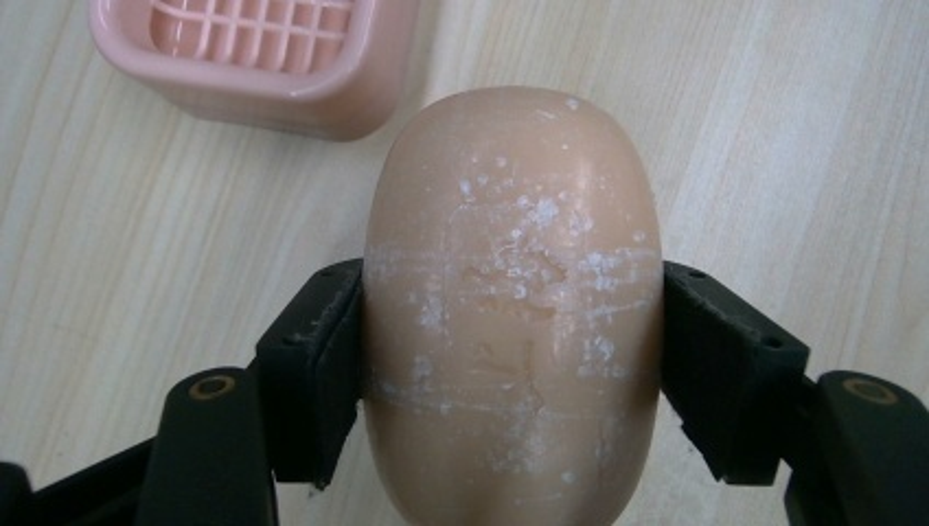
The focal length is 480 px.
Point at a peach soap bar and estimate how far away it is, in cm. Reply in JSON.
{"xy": [513, 301], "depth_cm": 7.3}
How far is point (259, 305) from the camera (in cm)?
16.1
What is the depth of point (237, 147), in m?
0.163
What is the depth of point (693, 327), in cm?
8.0
